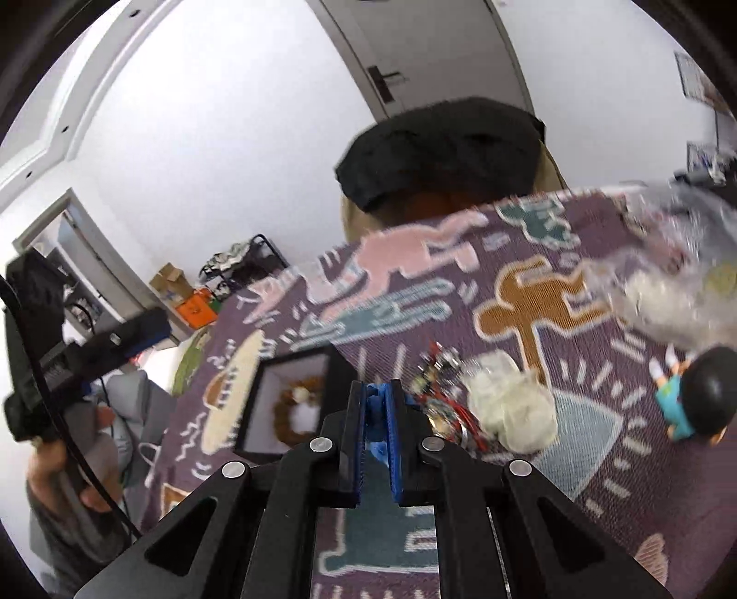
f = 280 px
The vector from the box at (343, 373) to the surface at (319, 223) has a length of 1687 mm.
In this photo, of the surface at (386, 280) and the box at (343, 373), the more distant one is the surface at (386, 280).
Between the surface at (470, 171) and the surface at (319, 223), the one lying at greater depth is the surface at (319, 223).
The image puts the surface at (488, 322) at a depth of 284 mm.
